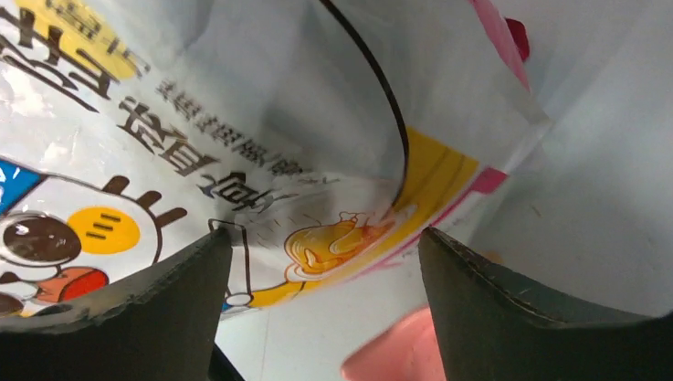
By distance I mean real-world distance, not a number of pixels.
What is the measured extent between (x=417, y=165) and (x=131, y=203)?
0.091m

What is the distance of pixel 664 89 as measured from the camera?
18.5 centimetres

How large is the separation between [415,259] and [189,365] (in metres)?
0.174

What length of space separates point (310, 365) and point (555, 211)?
20.4 cm

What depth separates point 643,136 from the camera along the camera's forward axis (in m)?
0.188

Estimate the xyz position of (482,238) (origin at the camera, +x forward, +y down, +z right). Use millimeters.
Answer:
(229, 27, 84)

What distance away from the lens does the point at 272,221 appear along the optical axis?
0.437ft

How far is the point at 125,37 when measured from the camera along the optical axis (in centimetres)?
8.0

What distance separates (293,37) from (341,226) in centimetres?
7.1

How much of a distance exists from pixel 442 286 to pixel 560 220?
122mm

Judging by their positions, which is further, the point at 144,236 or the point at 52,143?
the point at 144,236

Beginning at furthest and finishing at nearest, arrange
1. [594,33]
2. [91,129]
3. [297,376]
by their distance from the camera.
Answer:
[297,376] > [594,33] > [91,129]

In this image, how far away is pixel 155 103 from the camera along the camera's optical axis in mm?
93

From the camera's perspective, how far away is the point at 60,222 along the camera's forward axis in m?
0.117

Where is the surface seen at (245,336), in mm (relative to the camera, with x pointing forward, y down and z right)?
(343, 129, -81)

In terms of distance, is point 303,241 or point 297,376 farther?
point 297,376

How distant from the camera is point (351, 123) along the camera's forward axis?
0.357 ft

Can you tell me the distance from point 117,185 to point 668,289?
22.9 cm

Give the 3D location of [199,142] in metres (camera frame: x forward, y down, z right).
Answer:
(0.103, -0.013, -0.036)

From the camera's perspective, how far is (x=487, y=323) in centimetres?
8.8

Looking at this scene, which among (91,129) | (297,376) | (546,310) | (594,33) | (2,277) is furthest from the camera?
(297,376)

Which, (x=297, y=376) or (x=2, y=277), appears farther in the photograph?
(x=297, y=376)

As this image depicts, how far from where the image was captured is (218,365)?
0.368 meters
